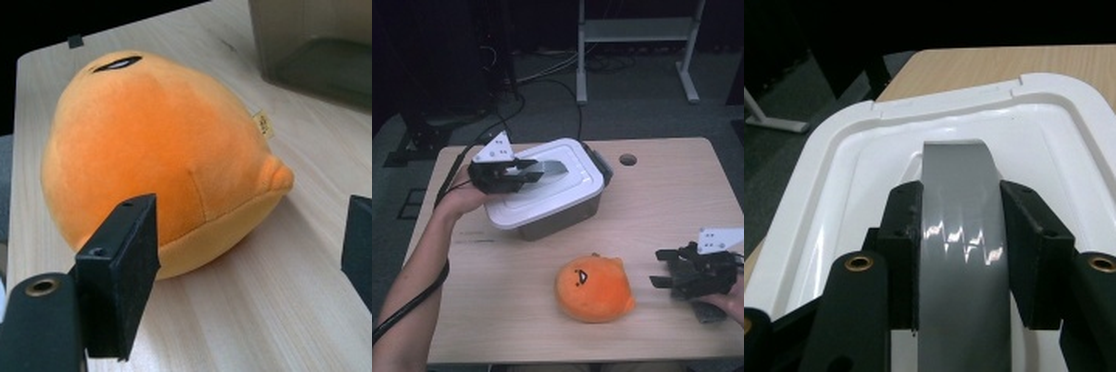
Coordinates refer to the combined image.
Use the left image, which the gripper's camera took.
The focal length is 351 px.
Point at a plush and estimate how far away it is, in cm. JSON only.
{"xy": [150, 137], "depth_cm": 15.6}
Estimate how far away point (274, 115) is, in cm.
31.8
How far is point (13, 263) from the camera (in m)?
0.237
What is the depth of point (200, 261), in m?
0.182
